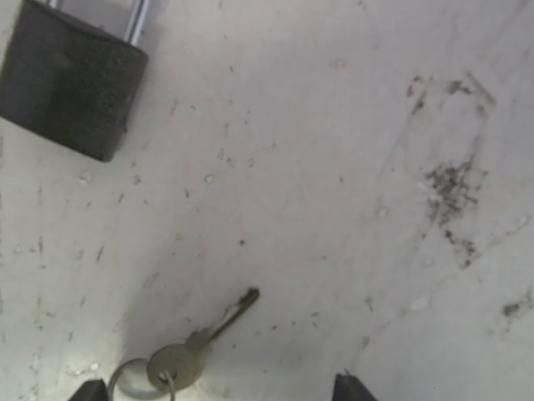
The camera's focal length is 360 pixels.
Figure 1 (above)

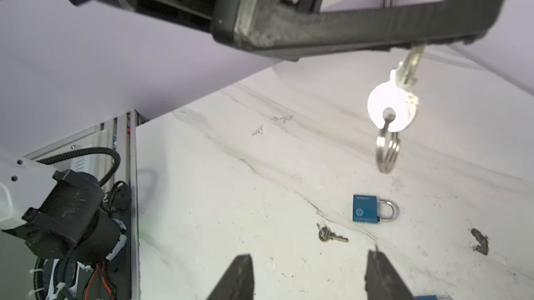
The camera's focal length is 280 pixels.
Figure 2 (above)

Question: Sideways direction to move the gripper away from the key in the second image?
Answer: left

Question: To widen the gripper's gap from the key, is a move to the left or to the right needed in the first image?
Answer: right

